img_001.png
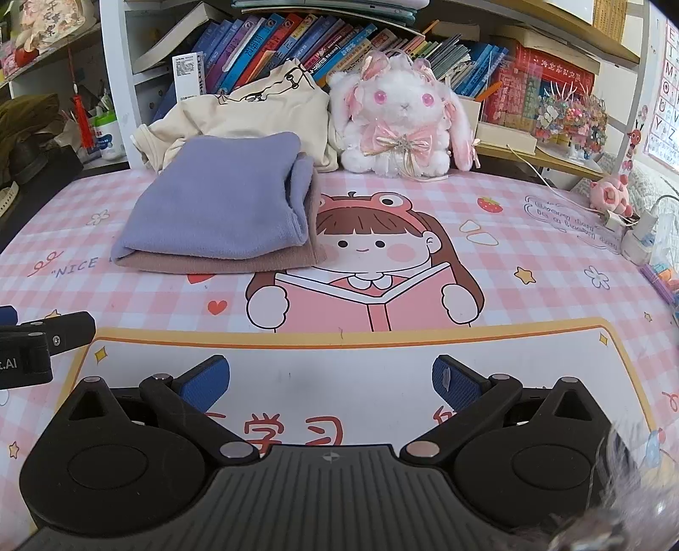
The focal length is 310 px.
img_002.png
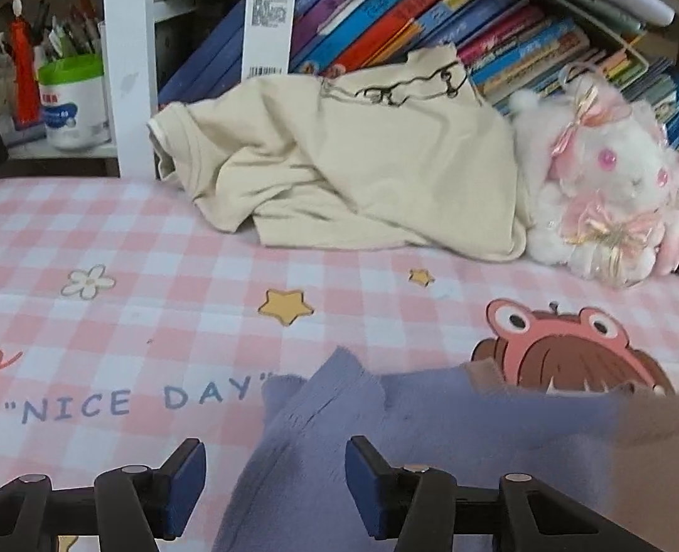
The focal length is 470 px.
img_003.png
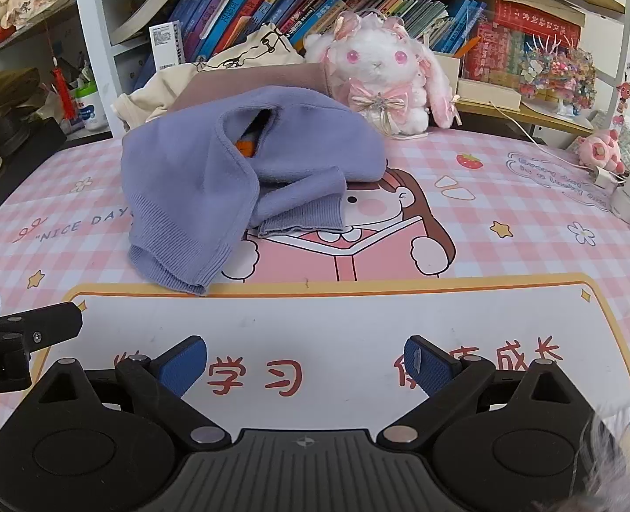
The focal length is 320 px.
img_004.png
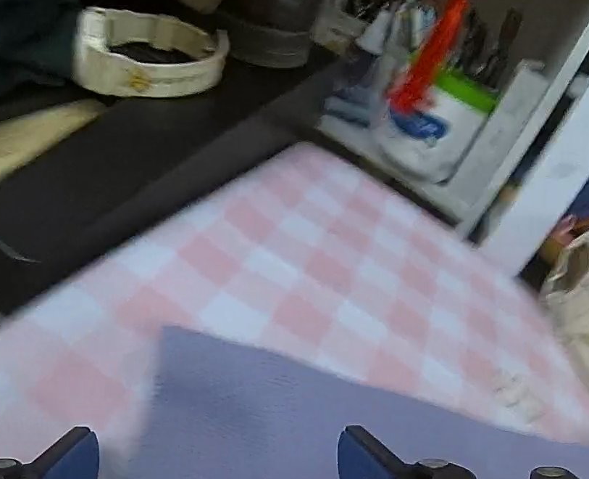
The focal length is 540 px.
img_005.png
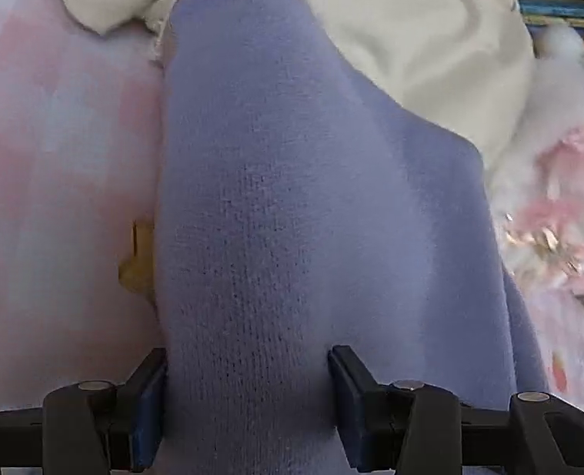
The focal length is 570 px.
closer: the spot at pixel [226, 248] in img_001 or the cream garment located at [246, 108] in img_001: spot at pixel [226, 248] in img_001
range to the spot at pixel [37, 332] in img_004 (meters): 0.17
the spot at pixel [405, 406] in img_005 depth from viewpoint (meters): 0.11
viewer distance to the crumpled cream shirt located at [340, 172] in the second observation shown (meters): 0.37
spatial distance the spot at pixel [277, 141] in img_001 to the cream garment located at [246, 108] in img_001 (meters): 0.12
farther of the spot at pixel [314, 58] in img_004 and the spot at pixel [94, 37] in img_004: spot at pixel [314, 58] in img_004
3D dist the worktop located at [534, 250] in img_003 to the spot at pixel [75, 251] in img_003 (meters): 0.47
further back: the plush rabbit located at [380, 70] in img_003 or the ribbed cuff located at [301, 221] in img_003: plush rabbit
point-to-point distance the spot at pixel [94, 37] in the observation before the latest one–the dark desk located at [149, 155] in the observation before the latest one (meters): 0.08
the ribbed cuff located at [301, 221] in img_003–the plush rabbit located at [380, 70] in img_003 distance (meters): 0.24
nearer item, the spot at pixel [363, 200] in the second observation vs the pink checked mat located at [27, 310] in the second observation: pink checked mat located at [27, 310] in the second observation
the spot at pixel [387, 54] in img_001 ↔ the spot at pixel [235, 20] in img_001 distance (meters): 0.26
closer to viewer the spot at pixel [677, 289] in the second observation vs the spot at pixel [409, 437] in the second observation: spot at pixel [409, 437] in the second observation
